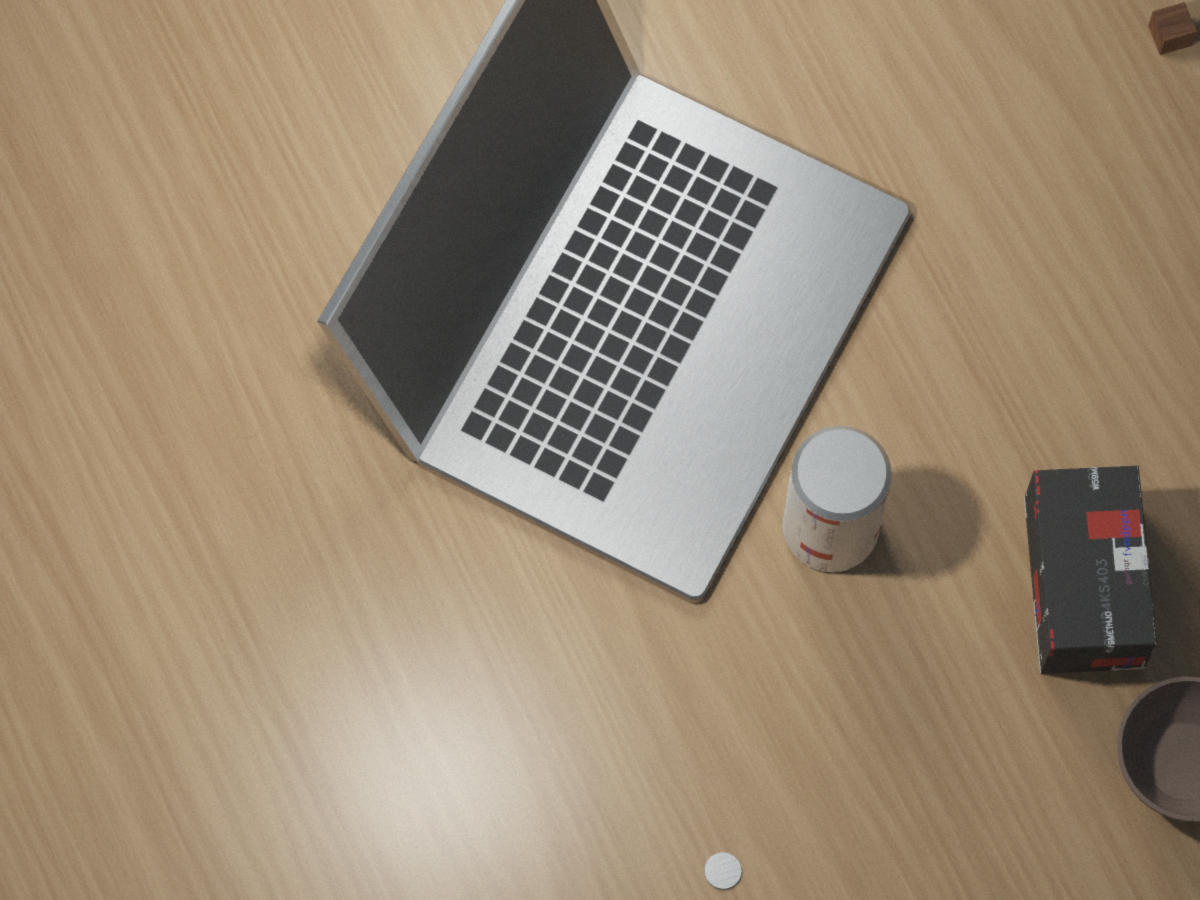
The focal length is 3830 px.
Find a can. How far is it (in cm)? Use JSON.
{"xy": [836, 498], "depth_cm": 250.5}
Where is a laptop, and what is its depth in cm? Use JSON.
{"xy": [605, 296], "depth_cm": 266.7}
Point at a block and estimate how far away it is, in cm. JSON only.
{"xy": [1172, 28], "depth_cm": 272.2}
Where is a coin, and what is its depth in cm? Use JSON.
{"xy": [722, 870], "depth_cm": 254.6}
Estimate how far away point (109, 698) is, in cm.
258.5
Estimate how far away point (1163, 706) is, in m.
2.571
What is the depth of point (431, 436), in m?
2.633
